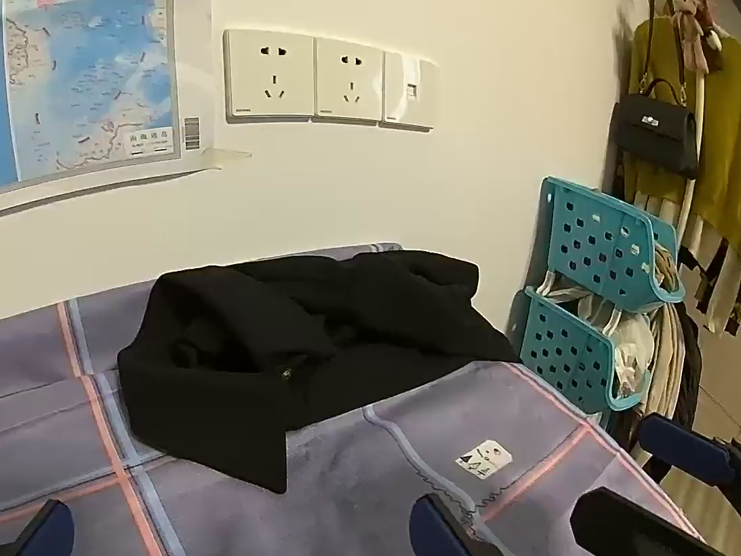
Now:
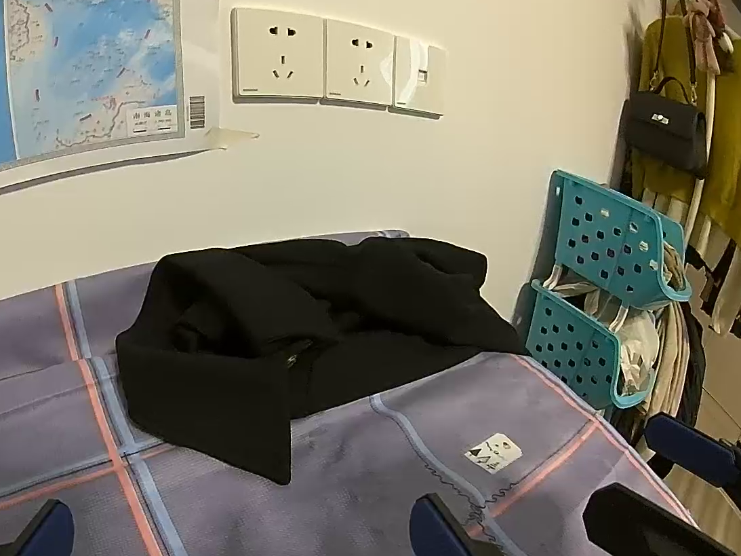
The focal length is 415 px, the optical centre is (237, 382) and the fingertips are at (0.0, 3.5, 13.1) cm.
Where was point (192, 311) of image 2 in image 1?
[192, 328]
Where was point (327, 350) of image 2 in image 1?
[324, 363]
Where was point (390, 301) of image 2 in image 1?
[384, 314]
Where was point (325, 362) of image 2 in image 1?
[322, 375]
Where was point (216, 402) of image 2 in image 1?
[215, 416]
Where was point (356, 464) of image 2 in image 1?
[350, 472]
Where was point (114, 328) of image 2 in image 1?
[115, 345]
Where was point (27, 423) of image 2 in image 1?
[32, 438]
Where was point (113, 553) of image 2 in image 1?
out of view
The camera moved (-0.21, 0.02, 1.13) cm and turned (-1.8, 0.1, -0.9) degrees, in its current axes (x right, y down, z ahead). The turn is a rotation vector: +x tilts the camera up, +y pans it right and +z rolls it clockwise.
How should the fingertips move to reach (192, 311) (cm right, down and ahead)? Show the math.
Same point in image 1: (192, 328)
Lens distortion: small
Without the rotation = (192, 328) rotated by (1.8, -0.1, 0.9) degrees = (192, 314)
Parallax in y = 314 - 311 = 3 px, too small to triangulate
Depth by eye ≈ 32.2 cm
Right of the camera = (x - centre x) * depth / focal length = (192 - 237) * 32.2 / 415 = -3.5 cm
Down from the camera = (y - centre y) * depth / focal length = (311 - 382) * 32.2 / 415 = -5.5 cm
Offset = (right, down, depth) - fingertips = (-3.5, -5.5, 32.2) - (0.0, 3.5, 13.1) = (-3.5, -9.0, 19.1) cm
Between the fingers? no
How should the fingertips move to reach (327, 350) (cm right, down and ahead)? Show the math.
Same point in image 1: (324, 363)
Lens distortion: small
Without the rotation = (324, 363) rotated by (1.8, -0.1, 0.9) degrees = (324, 351)
Parallax in x = 324 - 327 = -3 px, too small to triangulate
Depth by eye ≈ 29.5 cm
Right of the camera ≈ 6.5 cm
Down from the camera ≈ -2.4 cm
Offset = (right, down, depth) - fingertips = (6.5, -2.4, 29.5) - (0.0, 3.5, 13.1) = (6.5, -5.9, 16.4) cm
Between the fingers? no
